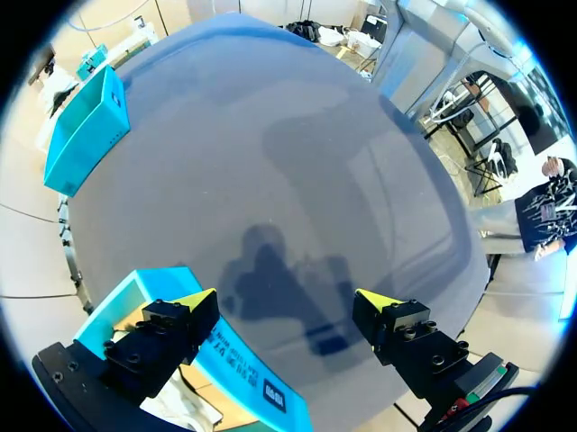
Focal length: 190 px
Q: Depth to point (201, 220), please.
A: approx. 31.4 cm
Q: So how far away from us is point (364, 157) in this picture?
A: approx. 36.0 cm
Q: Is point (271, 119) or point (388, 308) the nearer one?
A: point (388, 308)
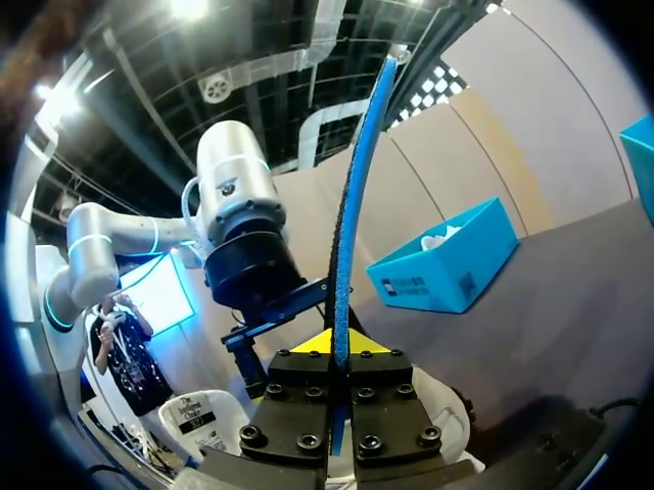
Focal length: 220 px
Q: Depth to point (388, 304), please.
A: approx. 65.6 cm
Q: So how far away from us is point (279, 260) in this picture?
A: approx. 14.3 cm
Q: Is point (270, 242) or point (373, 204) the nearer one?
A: point (270, 242)
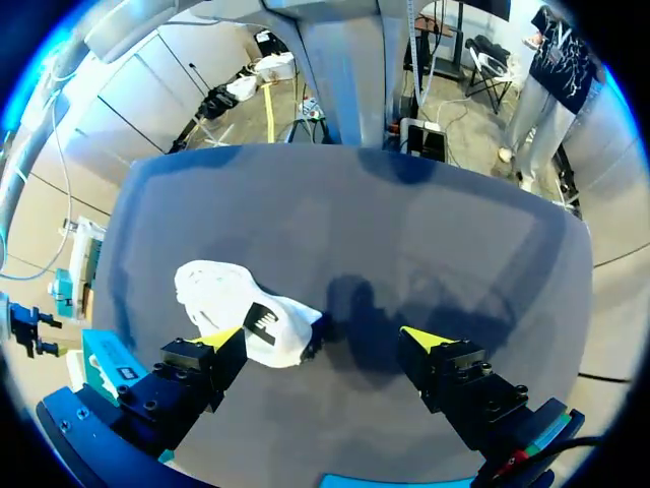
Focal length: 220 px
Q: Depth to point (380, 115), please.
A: approx. 63.5 cm
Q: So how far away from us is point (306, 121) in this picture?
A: approx. 98.7 cm
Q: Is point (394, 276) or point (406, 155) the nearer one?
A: point (394, 276)
